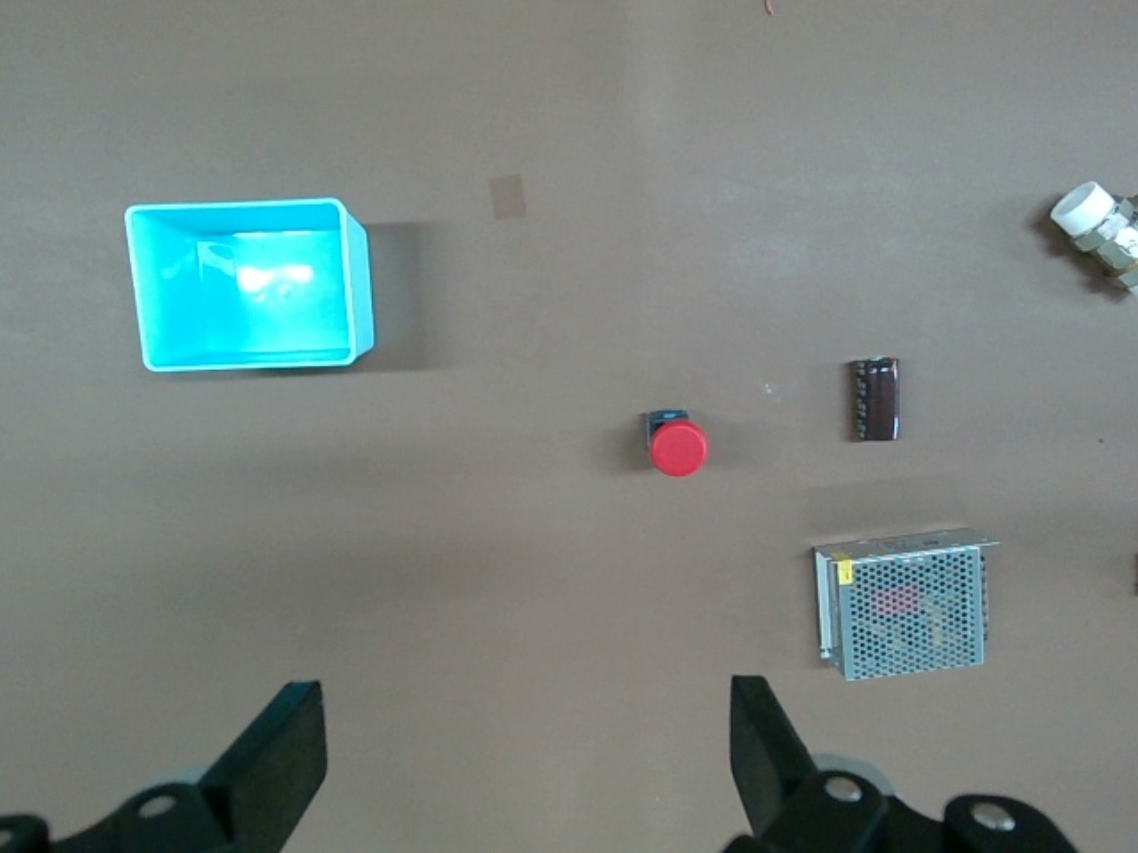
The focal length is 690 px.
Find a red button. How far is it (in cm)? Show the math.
Pixel: (678, 448)
Edges: (649, 447), (706, 447)
Size in pixels = 706 - 649 = 57 px
Actual size: about 3.9 cm
Depth = focal length * actual size / size in pixels = 690 * 3.9 / 57 = 47.2 cm
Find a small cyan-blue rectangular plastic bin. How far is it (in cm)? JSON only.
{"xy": [246, 285], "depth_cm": 51.9}
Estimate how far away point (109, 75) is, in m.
0.497
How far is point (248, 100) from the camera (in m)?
0.500
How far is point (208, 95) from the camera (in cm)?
50.0
